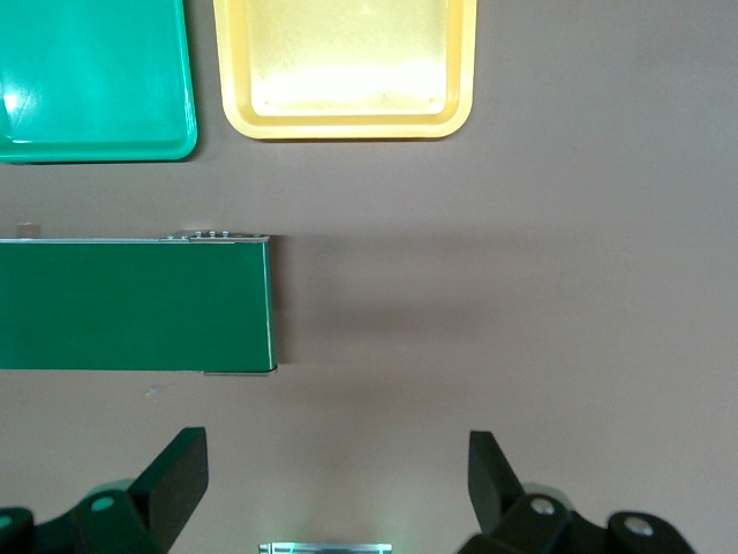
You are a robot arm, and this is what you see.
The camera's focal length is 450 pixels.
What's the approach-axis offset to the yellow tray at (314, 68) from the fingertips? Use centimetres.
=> 35 cm
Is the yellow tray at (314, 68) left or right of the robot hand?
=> left
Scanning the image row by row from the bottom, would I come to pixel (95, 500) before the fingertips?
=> yes
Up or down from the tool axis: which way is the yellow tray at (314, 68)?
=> up
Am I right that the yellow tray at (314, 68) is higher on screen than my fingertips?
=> yes
